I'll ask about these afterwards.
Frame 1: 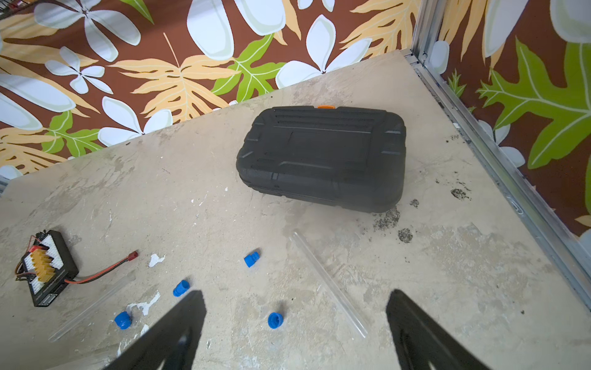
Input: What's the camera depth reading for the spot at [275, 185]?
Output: Estimated at 12.3 inches.
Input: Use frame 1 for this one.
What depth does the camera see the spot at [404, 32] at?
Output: 17.9 inches or so.
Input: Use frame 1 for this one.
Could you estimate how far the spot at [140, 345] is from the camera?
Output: The depth is 2.5 inches.
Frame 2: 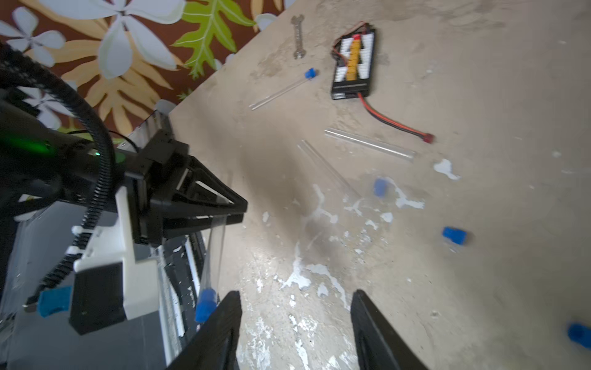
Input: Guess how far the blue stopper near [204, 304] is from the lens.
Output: 6.4 inches.
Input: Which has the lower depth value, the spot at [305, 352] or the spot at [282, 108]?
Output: The spot at [305, 352], I think.
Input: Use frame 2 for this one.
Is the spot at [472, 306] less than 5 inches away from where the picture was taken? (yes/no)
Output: No.
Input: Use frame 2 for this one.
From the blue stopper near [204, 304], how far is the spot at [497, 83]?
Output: I'd say 17.4 inches.
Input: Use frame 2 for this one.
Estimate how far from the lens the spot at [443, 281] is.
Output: Maybe 9.4 inches.
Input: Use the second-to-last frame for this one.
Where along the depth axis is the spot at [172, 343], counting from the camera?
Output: 2.9 inches or so.
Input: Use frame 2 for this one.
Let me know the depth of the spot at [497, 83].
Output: Roughly 11.6 inches from the viewpoint.
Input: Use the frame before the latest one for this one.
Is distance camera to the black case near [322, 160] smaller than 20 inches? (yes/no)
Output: Yes.
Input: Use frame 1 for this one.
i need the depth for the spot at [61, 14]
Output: 13.7 inches from the camera.
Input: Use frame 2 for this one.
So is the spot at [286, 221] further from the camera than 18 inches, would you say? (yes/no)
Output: No.
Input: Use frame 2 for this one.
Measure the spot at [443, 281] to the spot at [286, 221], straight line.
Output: Best guess: 8.5 inches.
